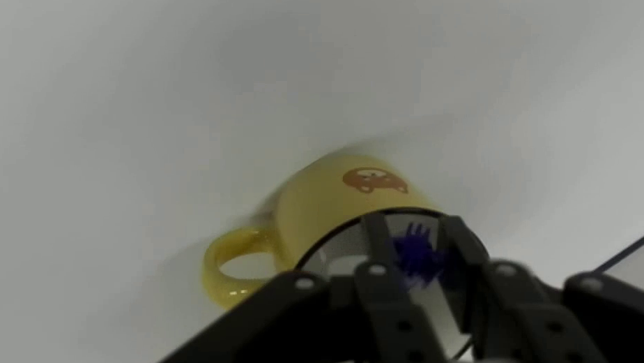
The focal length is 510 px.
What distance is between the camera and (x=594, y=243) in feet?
1.118

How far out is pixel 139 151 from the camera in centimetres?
25.6

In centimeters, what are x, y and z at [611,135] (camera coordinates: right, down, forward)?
(17.6, -2.8, 31.1)

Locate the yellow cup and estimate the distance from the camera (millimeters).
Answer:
(334, 197), 228 millimeters

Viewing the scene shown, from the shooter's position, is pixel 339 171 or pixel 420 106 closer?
pixel 339 171

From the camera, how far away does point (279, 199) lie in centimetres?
27.9

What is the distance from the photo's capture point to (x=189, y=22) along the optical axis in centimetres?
23.9

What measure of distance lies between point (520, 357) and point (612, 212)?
28.2cm

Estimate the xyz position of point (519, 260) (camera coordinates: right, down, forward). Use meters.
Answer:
(0.130, 0.052, 0.335)

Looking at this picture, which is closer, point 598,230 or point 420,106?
point 420,106

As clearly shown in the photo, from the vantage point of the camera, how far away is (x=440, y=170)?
0.297 meters

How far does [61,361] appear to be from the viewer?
0.294 metres

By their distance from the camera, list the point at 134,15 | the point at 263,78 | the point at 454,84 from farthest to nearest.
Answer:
the point at 454,84
the point at 263,78
the point at 134,15

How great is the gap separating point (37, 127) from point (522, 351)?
0.233m

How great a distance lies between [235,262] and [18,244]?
0.111 m

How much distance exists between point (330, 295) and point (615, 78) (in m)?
0.256

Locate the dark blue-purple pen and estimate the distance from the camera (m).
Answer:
(417, 257), 0.163 m

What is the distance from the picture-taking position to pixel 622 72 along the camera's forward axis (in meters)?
0.297

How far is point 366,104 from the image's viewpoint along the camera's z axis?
0.272 metres
